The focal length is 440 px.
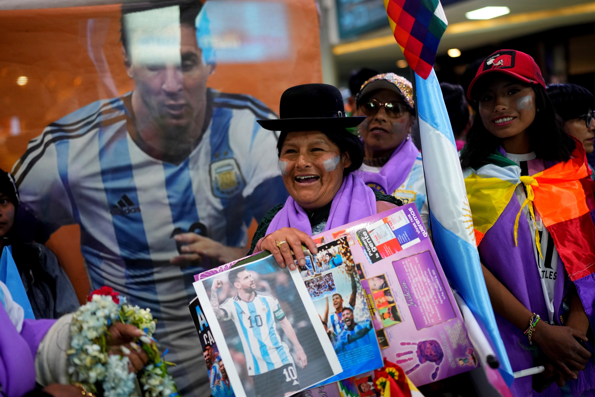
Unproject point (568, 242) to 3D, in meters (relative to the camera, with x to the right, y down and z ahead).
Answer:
(1.24, 0.20, 1.99)

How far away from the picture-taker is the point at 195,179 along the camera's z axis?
2.90m

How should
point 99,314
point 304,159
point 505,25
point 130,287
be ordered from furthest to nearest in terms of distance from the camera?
point 505,25
point 130,287
point 304,159
point 99,314

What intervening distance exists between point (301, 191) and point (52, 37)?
199cm

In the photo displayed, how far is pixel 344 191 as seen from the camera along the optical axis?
73.0 inches

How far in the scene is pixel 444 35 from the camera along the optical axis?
9758mm

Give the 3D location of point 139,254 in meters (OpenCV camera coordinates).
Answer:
(-1.02, 0.36, 2.83)

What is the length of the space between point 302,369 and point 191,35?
227 centimetres

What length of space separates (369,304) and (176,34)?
2.20 meters

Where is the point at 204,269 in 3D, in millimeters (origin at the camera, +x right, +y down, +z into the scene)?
(-621, 478, 2918)

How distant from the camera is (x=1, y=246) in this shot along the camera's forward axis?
7.78ft

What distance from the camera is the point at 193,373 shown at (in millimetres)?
2873

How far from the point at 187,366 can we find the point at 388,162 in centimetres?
186

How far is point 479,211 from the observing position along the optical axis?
6.84ft

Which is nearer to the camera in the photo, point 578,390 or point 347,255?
point 347,255

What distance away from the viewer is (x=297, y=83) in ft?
10.0

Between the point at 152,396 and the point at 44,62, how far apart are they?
87.5 inches

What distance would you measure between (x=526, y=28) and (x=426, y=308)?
1000 cm

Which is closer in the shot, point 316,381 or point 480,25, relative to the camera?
point 316,381

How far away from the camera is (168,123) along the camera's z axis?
2.85m

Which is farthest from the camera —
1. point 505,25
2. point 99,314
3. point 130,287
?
point 505,25

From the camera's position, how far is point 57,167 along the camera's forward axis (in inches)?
107

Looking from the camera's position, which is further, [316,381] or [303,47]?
[303,47]
